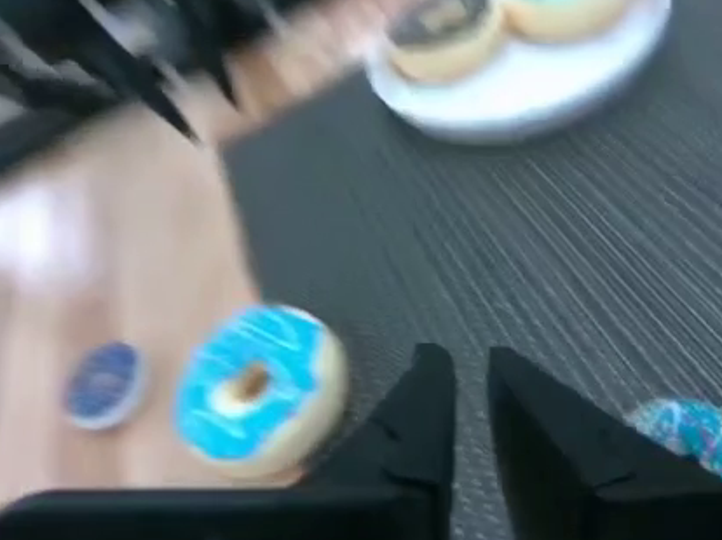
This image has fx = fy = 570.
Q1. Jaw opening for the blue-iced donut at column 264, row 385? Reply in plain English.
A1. It's about 77 mm across.

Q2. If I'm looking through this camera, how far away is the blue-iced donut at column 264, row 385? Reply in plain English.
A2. I'd estimate 259 mm.

